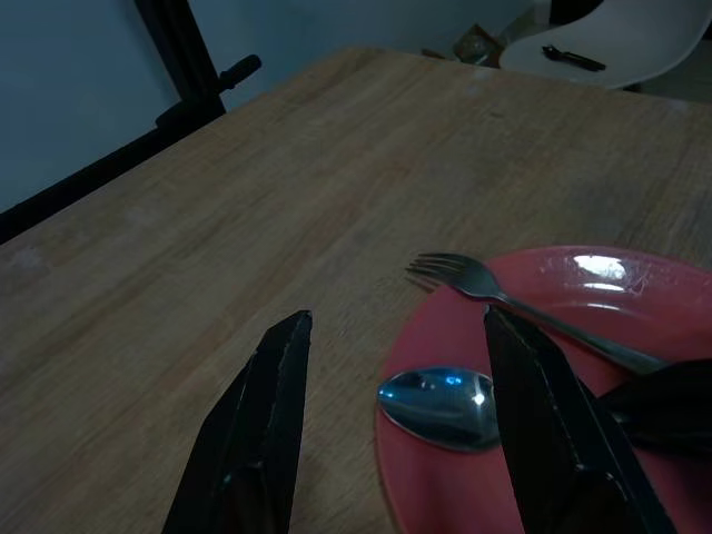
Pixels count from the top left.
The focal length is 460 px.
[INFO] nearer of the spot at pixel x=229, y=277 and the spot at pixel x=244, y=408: spot at pixel x=244, y=408
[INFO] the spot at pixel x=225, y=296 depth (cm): 30.1
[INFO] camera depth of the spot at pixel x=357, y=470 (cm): 20.8
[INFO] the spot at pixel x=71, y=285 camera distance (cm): 33.0
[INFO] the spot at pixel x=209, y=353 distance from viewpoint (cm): 27.0
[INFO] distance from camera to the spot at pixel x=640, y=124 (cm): 37.0
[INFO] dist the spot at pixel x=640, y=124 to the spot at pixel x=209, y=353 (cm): 37.3
